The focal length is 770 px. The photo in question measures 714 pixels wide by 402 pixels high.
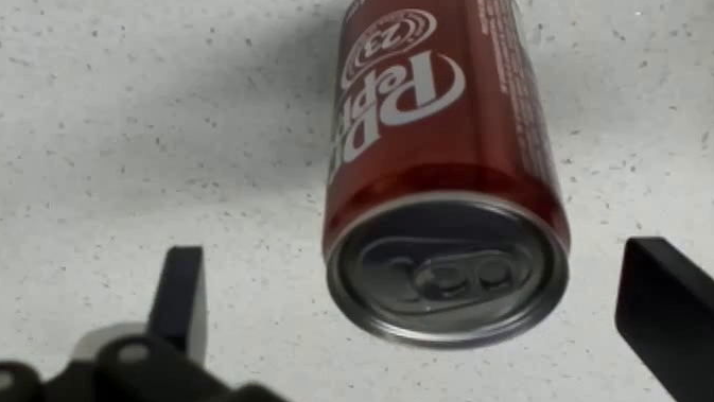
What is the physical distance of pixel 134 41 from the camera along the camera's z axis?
0.848 ft

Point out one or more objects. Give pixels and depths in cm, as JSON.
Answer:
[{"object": "soda can", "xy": [446, 128], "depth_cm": 17.5}]

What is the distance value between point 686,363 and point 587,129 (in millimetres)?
149

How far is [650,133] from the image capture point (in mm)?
281

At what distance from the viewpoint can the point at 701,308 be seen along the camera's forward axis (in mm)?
136

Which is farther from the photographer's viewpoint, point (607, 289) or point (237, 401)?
point (607, 289)

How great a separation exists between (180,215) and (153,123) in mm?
49

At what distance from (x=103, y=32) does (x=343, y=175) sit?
0.12 metres

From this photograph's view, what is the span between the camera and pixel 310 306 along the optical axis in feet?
1.17

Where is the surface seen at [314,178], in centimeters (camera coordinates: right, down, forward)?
(-1.7, -0.9, 30.1)

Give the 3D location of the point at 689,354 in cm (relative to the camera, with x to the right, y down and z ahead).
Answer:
(5.7, 2.7, 14.2)

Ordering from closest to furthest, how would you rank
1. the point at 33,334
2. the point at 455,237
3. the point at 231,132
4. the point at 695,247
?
the point at 455,237
the point at 231,132
the point at 695,247
the point at 33,334

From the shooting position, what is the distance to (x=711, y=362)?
0.14 metres

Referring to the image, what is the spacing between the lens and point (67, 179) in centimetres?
30.6

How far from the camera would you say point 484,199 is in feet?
0.54

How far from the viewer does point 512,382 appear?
391mm

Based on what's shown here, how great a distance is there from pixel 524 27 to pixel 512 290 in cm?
10.4

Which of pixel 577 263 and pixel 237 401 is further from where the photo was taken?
pixel 577 263
